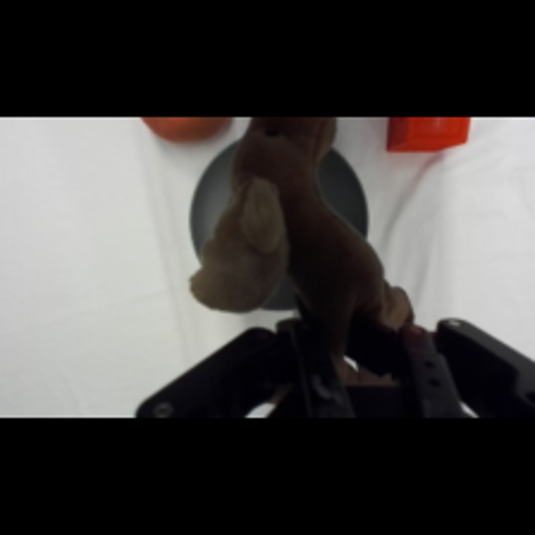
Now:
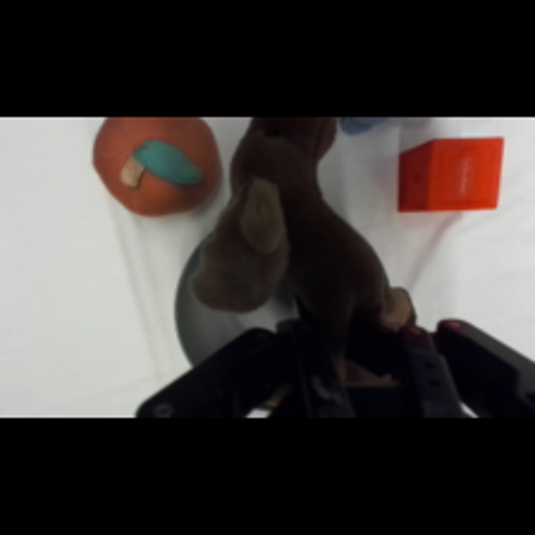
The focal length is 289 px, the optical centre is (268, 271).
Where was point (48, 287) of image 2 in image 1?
[92, 210]
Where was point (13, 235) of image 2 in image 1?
[65, 164]
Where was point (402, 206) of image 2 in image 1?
[390, 146]
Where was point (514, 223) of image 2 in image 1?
[491, 163]
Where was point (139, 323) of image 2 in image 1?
[165, 243]
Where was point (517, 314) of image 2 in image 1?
[489, 247]
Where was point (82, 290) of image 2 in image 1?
[119, 213]
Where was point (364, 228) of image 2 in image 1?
[356, 165]
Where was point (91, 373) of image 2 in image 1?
[125, 284]
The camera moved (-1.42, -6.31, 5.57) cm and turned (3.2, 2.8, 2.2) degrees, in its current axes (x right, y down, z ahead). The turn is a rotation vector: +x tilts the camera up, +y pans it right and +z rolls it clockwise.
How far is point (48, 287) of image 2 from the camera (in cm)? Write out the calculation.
Same point in image 1: (92, 210)
Lens distortion: small
Without the rotation = (92, 210) rotated by (-3.2, -2.8, -2.2) degrees = (72, 232)
Shift in y = 232 - 287 = -55 px
Pixels from centre = 232 - 271 = -39 px
Depth = (focal length × move down - pixels from centre × move ahead) / shift = (289 × (-6.31) - (-39) × 5.57) / (-55) = (-1823.59 - (-217.23)) / (-55) = -1606.36 / (-55) = 29.2 cm
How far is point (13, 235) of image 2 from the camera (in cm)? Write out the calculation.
Same point in image 1: (65, 164)
Lens distortion: small
Without the rotation = (65, 164) rotated by (-3.2, -2.8, -2.2) degrees = (43, 187)
Shift in y = 187 - 235 = -48 px
Pixels from centre = 187 - 271 = -84 px
Depth = (focal length × move down - pixels from centre × move ahead) / shift = (289 × (-6.31) - (-84) × 5.57) / (-48) = (-1823.59 - (-467.88)) / (-48) = -1355.71 / (-48) = 28.2 cm
